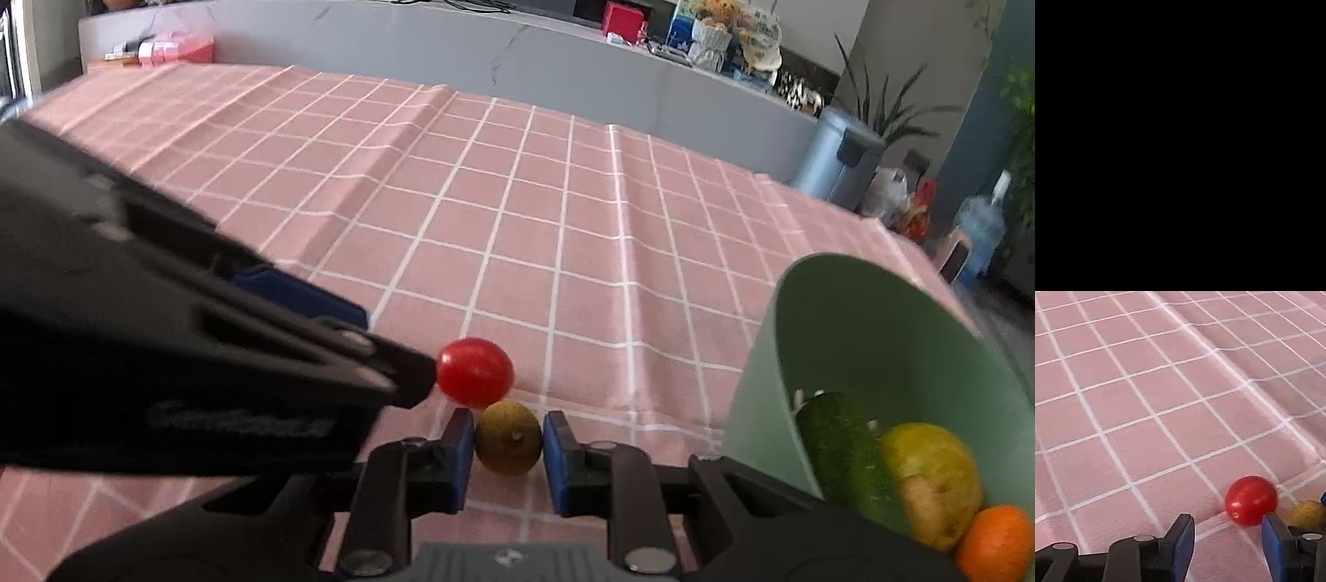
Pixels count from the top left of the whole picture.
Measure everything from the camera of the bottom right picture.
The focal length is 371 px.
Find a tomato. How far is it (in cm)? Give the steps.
Position in the image: (1250, 501)
Endpoints: (1229, 518), (1271, 482)
Apparent size = sqrt((1271 - 1229)^2 + (518 - 482)^2) = 55 px
True size: about 2.9 cm
Depth = focal length * true size / apparent size = 371 * 2.9 / 55 = 19.6 cm
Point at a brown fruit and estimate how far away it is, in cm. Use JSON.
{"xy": [1310, 517], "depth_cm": 17.8}
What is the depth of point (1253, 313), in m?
0.375
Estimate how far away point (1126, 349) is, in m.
0.291
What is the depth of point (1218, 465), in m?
0.222
